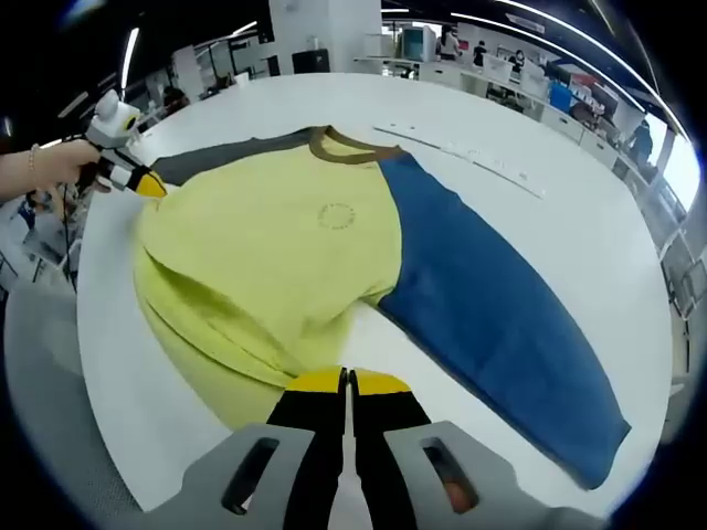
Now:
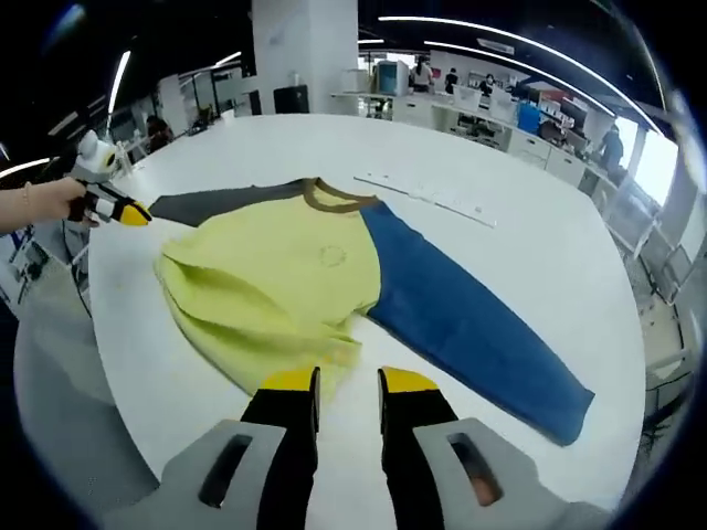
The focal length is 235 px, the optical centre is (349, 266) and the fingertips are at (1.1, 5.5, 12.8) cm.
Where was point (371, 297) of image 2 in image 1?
[388, 279]
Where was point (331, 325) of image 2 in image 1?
[322, 318]
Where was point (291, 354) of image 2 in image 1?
[272, 346]
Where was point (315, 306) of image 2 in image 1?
[310, 283]
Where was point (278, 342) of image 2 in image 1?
[259, 328]
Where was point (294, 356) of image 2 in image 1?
[276, 348]
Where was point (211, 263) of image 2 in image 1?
[191, 226]
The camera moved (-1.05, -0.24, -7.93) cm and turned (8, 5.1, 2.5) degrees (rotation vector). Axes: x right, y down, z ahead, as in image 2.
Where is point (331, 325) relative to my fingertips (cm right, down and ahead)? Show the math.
Same point in image 1: (322, 318)
Lens distortion: small
With the camera's turn undone = (322, 318) rotated by (-8, -5.1, -2.5) degrees = (302, 356)
Disparity in y = 356 - 325 = 31 px
Pixels from centre = 356 - 266 = 90 px
Depth = (focal length × move down - pixels from centre × move ahead) / disparity = (235 × (-0.24) - 90 × (-7.93)) / 31 = (-56.4 - (-713.7)) / 31 = 657.3 / 31 = 21.2 cm
Right of the camera ≈ -1.6 cm
Down from the camera ≈ 5.5 cm
Offset = (right, down, depth) - fingertips = (-1.6, 5.5, 21.2) - (1.1, 5.5, 12.8) = (-2.7, 0.0, 8.4) cm
Between the fingers? no
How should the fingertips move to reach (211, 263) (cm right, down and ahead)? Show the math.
Same point in image 1: (191, 226)
Lens distortion: too large to triangulate
Depth by eye ≈ 26.7 cm
Right of the camera ≈ -17.8 cm
Down from the camera ≈ -0.4 cm
Offset = (right, down, depth) - fingertips = (-17.8, -0.4, 26.7) - (1.1, 5.5, 12.8) = (-18.9, -5.9, 13.9) cm
Between the fingers? no
